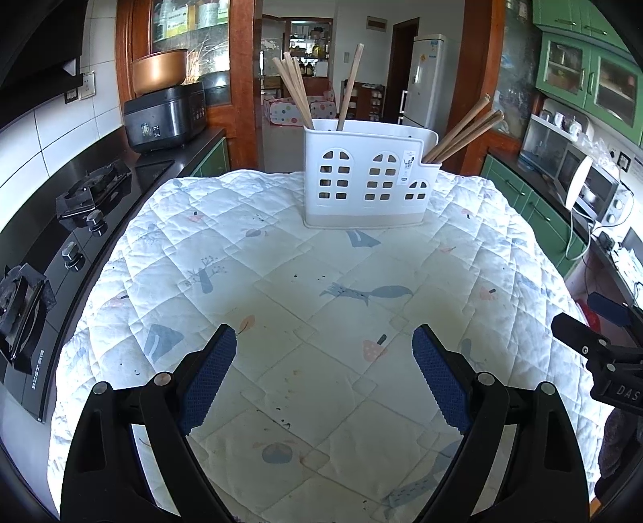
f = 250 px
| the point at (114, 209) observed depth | 16.8 in |
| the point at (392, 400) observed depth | 7.4 in |
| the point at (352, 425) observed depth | 6.7 in |
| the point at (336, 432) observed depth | 6.6 in |
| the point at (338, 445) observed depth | 6.2 in |
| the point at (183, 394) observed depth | 2.5 in |
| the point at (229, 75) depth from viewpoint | 30.0 in |
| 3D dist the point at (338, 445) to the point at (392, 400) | 2.4 in |
